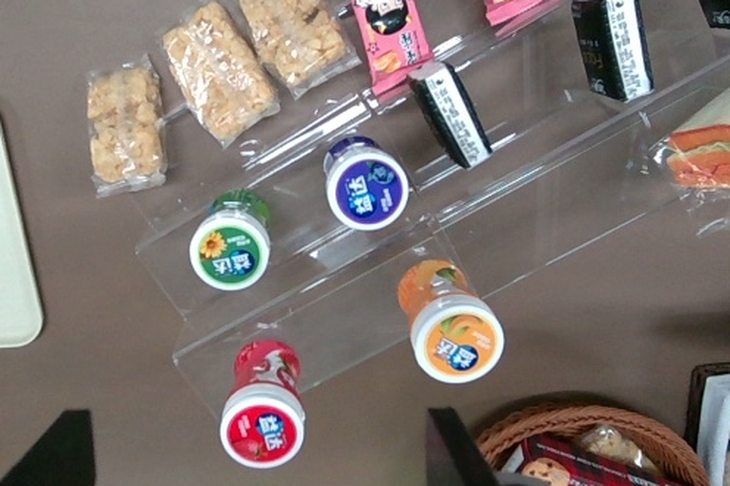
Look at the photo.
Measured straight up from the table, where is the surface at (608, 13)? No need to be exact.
Approx. 14 cm.
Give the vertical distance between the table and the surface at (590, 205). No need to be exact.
Approx. 10 cm.
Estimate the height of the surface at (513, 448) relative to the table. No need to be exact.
Approx. 4 cm.
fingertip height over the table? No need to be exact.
Approx. 41 cm.
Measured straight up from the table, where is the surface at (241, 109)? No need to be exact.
Approx. 5 cm.
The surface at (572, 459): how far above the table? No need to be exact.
Approx. 7 cm.
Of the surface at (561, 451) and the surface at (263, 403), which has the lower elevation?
The surface at (561, 451).
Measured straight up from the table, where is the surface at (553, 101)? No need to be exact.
Approx. 0 cm.
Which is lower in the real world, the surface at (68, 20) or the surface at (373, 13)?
The surface at (68, 20).
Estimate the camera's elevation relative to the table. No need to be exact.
Approx. 54 cm.
